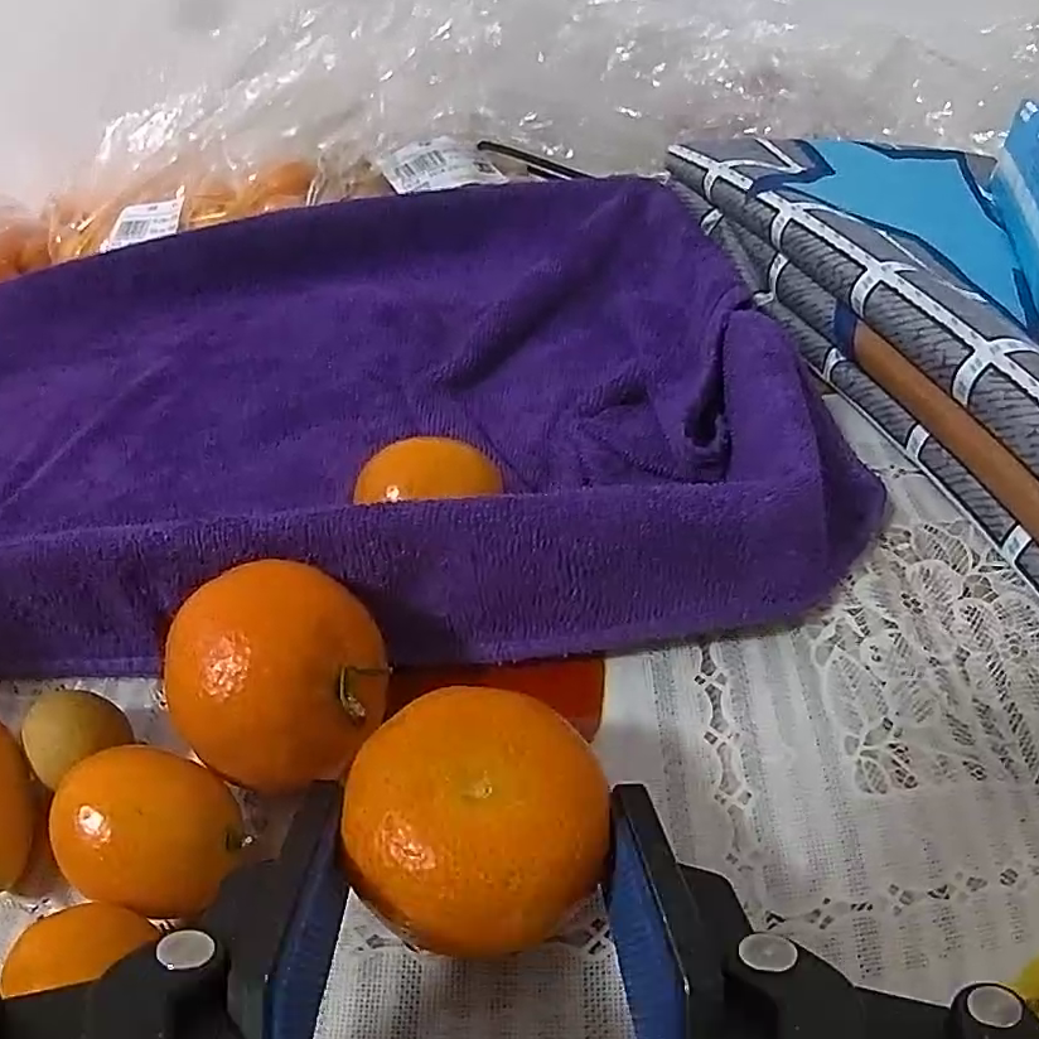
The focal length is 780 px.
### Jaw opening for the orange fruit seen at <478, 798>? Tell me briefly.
Maybe 3.9 cm.

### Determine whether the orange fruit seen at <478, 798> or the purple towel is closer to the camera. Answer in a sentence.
The orange fruit is closest.

